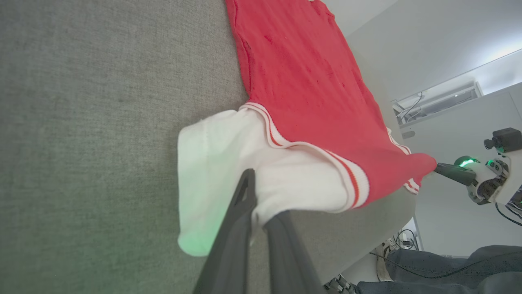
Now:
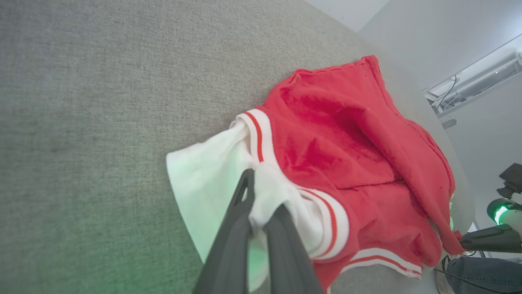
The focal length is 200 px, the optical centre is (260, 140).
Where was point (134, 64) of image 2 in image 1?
[178, 41]
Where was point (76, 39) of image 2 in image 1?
[132, 10]
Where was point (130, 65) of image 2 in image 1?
[175, 41]
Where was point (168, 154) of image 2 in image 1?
[203, 118]
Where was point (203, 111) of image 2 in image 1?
[228, 89]
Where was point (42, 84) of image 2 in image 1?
[108, 45]
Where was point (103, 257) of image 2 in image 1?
[155, 187]
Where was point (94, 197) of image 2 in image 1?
[149, 142]
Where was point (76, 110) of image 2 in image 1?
[135, 71]
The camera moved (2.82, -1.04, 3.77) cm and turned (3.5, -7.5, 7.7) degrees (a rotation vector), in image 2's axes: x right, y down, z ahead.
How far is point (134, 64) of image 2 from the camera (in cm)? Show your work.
Match in image 1: (178, 41)
Lens distortion: small
With the camera's turn undone = (178, 41) rotated by (-3.5, 7.5, -7.7) degrees = (198, 69)
Parallax in x = 198 - 134 = 64 px
Pixels from centre = 198 - 260 = -62 px
Depth = (focal length * move right - pixels from centre * move ahead) / parallax = (200 * 2.82 - (-62) * 3.77) / 64 = (564 - (-233.74)) / 64 = 797.74 / 64 = 12.5 cm
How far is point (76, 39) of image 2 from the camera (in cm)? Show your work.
Match in image 1: (132, 10)
Lens distortion: too large to triangulate
Estimated depth: about 11.3 cm
